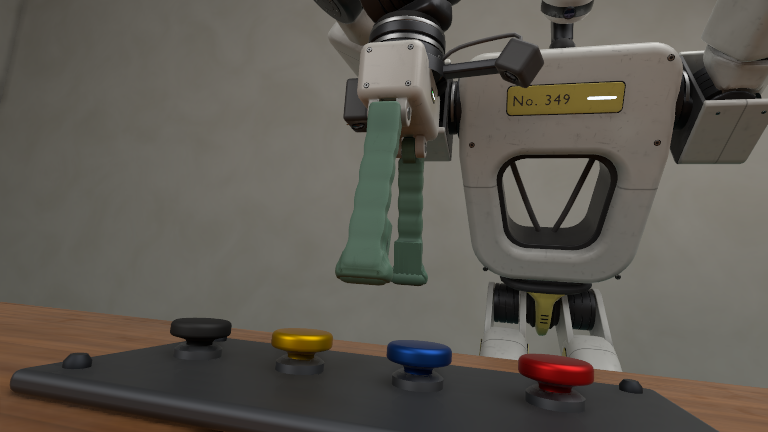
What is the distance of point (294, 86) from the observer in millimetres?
2453

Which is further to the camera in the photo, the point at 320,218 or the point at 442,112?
the point at 320,218

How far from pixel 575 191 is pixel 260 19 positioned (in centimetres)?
231.8

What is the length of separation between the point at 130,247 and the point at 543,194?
2.374 m

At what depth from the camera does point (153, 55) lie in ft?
9.057

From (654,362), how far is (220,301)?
6.985 ft

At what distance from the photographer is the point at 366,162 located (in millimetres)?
277

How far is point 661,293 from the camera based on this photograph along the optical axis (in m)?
1.819

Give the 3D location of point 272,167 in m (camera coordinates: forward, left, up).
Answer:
(2.399, 0.634, 0.276)

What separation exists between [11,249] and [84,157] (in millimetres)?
784

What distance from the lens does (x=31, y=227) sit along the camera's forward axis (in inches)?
109.22

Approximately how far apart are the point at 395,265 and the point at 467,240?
1.724 metres

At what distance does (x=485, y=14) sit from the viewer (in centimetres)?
223.4

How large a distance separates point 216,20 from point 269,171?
3.630 ft

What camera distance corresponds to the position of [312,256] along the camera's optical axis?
2248mm

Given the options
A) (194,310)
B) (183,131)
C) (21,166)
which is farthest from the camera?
(21,166)

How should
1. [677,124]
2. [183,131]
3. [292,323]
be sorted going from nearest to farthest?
[677,124]
[292,323]
[183,131]

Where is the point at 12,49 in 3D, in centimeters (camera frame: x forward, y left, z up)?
(311.0, 273.9, 122.7)

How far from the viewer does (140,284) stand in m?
2.489

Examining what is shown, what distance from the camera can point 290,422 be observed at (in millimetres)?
212

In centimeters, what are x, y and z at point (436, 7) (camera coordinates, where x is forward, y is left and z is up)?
(32.2, -4.0, 15.9)

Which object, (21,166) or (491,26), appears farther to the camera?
(21,166)
